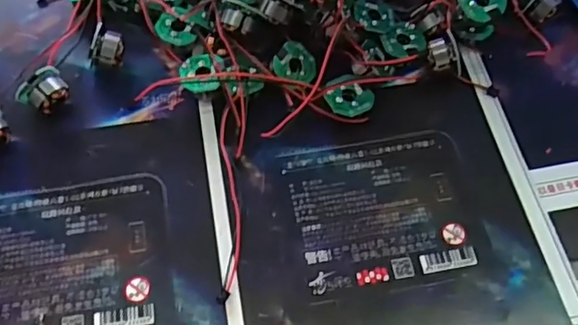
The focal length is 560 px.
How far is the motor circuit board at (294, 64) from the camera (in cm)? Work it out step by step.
Edge pixels: (271, 64), (316, 64)
Actual size ≈ 2.0 cm
Size in pixels = 316 - 271 = 45 px
Distance from the camera = focal length × actual size / size in pixels = 560 × 2.0 / 45 = 24.9 cm
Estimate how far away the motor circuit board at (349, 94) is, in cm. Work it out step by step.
Edge pixels: (323, 95), (374, 95)
Actual size ≈ 2.2 cm
Size in pixels = 374 - 323 = 51 px
Distance from the camera = focal length × actual size / size in pixels = 560 × 2.2 / 51 = 24.2 cm
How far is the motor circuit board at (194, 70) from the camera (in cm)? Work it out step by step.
Edge pixels: (179, 67), (223, 67)
Actual size ≈ 2.0 cm
Size in pixels = 223 - 179 = 44 px
Distance from the camera = focal length × actual size / size in pixels = 560 × 2.0 / 44 = 25.5 cm
